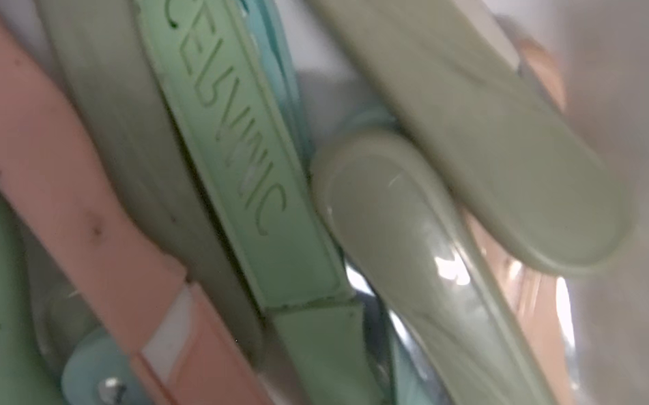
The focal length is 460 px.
lens-to-surface at 153,125 distance - 9 centimetres
the pink sheathed knife at pixel 39,136 z distance from camera - 8 centimetres
distance from camera to the surface at 134,71 - 8 centimetres
estimated depth of the surface at 30,35 - 8 centimetres
the surface at 418,9 distance to camera - 8 centimetres
the surface at 225,48 depth from viewpoint - 8 centimetres
the surface at 71,101 distance from viewpoint - 8 centimetres
